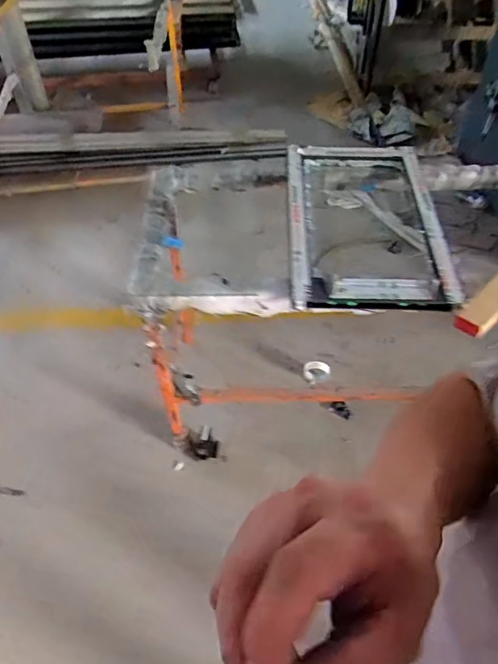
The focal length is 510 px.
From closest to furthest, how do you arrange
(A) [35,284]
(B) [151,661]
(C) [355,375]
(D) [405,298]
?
(D) [405,298] → (B) [151,661] → (C) [355,375] → (A) [35,284]

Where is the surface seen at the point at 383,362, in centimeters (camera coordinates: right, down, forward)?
(50.9, 11.4, 191.6)

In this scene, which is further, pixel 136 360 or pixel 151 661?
pixel 136 360

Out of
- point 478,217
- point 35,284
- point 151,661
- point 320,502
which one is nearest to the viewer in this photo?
point 320,502

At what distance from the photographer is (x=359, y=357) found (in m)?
1.897

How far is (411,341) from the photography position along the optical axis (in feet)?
6.286

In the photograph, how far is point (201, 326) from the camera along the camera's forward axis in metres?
1.758

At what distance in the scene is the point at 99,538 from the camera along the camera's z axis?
4.691 ft

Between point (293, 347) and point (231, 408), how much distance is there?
0.363 m

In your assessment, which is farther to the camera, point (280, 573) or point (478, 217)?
point (478, 217)

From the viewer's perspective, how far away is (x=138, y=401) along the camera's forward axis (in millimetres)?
1854

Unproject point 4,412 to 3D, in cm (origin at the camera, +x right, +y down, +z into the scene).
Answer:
(-90.2, 29.9, 187.3)

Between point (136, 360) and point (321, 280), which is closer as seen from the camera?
point (321, 280)

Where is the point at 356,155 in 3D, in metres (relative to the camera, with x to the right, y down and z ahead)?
(0.294, -0.484, 1.390)

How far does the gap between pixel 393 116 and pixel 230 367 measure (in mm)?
1762

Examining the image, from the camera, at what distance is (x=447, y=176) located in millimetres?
1394

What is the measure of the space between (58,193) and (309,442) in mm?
1776

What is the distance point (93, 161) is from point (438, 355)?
5.893ft

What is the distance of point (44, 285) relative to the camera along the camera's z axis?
2.100m

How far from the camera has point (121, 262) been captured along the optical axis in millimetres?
2044

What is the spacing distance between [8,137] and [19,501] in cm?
180.6

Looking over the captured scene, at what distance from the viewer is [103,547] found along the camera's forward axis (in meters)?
1.428

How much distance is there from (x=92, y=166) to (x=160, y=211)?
1332mm
